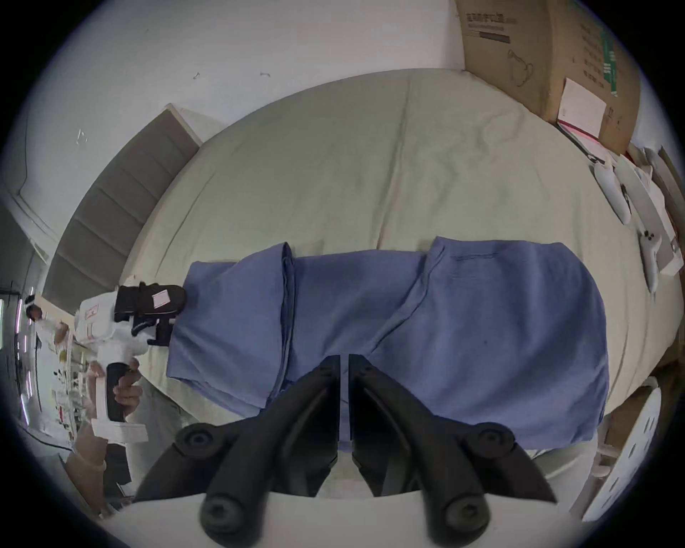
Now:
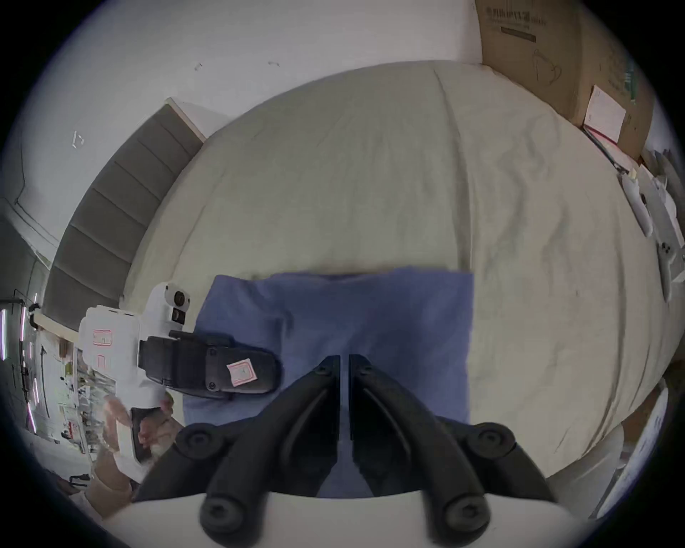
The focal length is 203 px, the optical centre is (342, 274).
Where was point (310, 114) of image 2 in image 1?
[289, 123]
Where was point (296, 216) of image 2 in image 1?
[257, 210]
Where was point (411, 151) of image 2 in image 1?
[356, 153]
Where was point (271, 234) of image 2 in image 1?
[238, 225]
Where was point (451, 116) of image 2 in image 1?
[405, 119]
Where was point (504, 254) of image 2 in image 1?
[419, 232]
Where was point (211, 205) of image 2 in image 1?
[199, 203]
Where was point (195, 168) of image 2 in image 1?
[190, 171]
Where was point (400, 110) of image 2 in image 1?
[361, 116]
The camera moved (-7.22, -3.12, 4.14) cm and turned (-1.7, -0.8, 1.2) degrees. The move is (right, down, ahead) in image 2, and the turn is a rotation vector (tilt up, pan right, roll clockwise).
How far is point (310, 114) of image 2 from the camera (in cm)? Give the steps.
In image 1: (289, 123)
Lens distortion: too large to triangulate
Estimated depth ≈ 39.5 cm
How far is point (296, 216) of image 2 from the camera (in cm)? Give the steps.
In image 1: (257, 210)
Lens distortion: too large to triangulate
Estimated depth ≈ 24.8 cm
